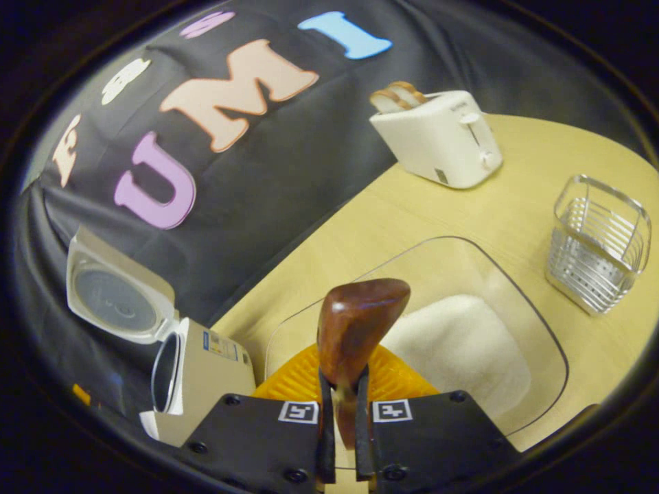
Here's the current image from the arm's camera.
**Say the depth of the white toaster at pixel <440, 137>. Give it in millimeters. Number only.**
237

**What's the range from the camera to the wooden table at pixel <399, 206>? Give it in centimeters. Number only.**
40.3

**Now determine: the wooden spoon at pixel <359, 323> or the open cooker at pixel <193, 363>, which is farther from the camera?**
open cooker

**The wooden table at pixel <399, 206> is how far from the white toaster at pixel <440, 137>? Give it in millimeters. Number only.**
186

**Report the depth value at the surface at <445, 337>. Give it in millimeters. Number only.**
165

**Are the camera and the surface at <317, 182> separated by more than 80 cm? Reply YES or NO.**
NO

